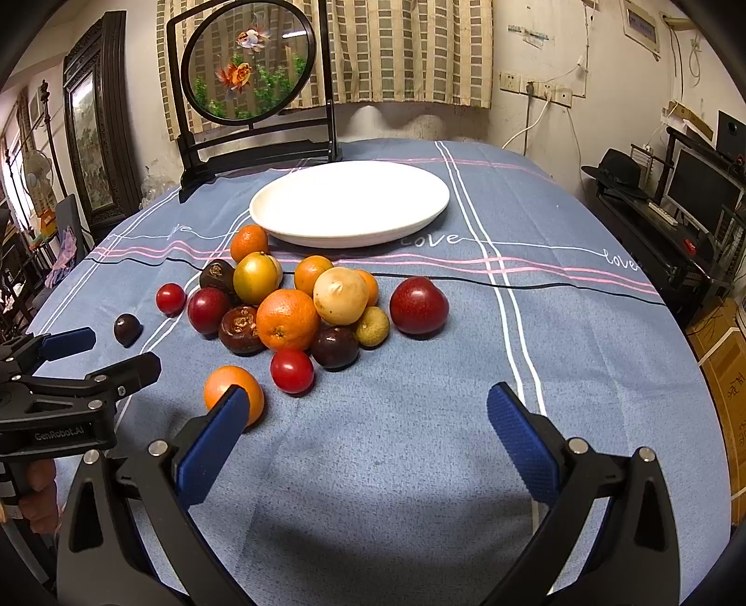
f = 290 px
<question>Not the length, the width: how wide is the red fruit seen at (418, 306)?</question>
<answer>1.6 inches</answer>
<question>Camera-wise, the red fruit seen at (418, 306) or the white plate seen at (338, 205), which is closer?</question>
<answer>The red fruit is nearer.</answer>
